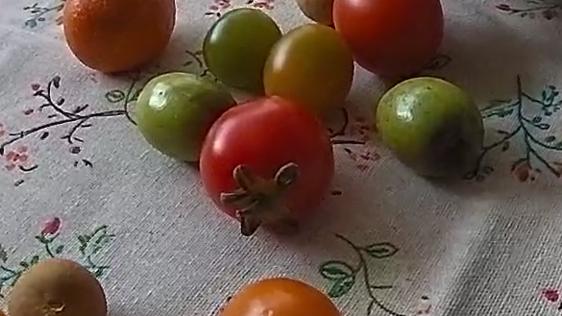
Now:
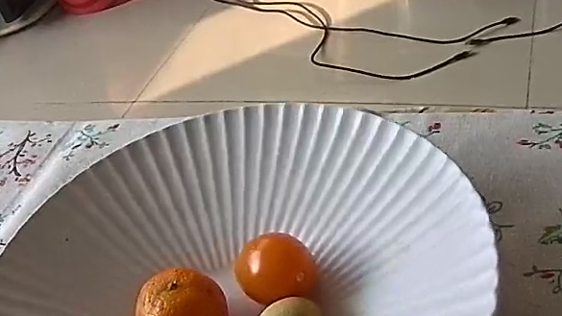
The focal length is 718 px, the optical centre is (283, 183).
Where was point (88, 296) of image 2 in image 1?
out of view
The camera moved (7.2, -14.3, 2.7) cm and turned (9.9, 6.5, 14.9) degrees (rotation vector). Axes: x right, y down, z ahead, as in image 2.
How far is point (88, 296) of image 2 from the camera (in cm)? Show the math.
Match in image 1: out of view, so can't triangulate
Estimated depth: about 29.5 cm
